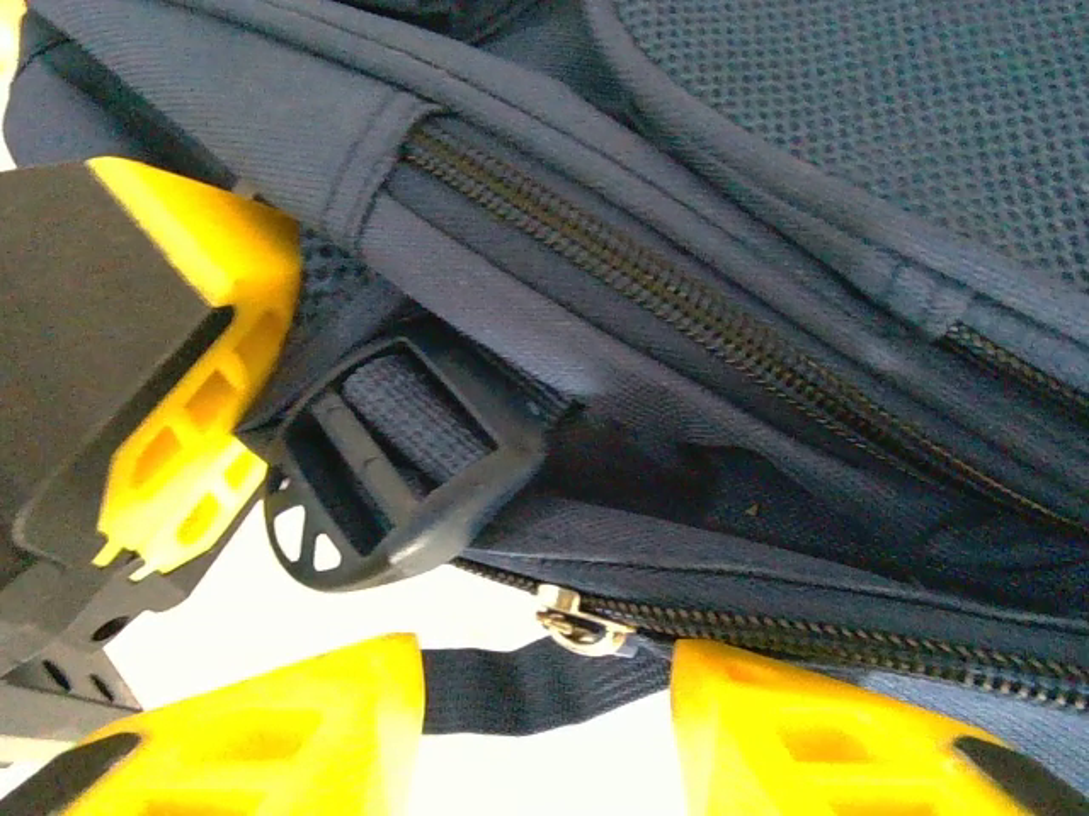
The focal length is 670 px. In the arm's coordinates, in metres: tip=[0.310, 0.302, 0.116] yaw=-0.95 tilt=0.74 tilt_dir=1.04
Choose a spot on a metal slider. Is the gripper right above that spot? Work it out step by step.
Metal slider: pixel (579, 619)
Going straight down, the gripper lands at: (563, 666)
Gap right in the image ~ 0.002 m
Gap up in the image ~ 0.007 m
Image right, in the arm's axes = (cos(yaw), sin(yaw)) = (cos(-0.95), sin(-0.95)) = (0.582, -0.813)
Image up, in the arm's axes = (-sin(yaw), cos(yaw)) = (0.813, 0.582)
Move = gap right * image right + gap up * image up = 0.002 * (0.582, -0.813) + 0.007 * (0.813, 0.582) = (0.007, 0.002) m
Goal = tip + move = (0.310, 0.302) + (0.007, 0.002) = (0.317, 0.304) m
Length of the move = sqrt(0.007**2 + 0.002**2) = 0.007 m
Lined up (within 0.02 m)? 0.007 < 0.02, so yes
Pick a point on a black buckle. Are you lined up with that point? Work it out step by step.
Black buckle: pixel (400, 476)
Going straight down, the gripper lands at: (563, 666)
Gap right in the image ~ -0.019 m
Gap up in the image ~ 0.026 m
Image right, in the arm's axes = (cos(yaw), sin(yaw)) = (cos(-0.95), sin(-0.95)) = (0.582, -0.813)
Image up, in the arm's axes = (-sin(yaw), cos(yaw)) = (0.813, 0.582)
Move = gap right * image right + gap up * image up = -0.019 * (0.582, -0.813) + 0.026 * (0.813, 0.582) = (0.010, 0.031) m
Goal = tip + move = (0.310, 0.302) + (0.010, 0.031) = (0.320, 0.333) m
Length of the move = sqrt(0.010**2 + 0.031**2) = 0.033 m
Lined up (within 0.02 m)? 0.033 >= 0.02, so no
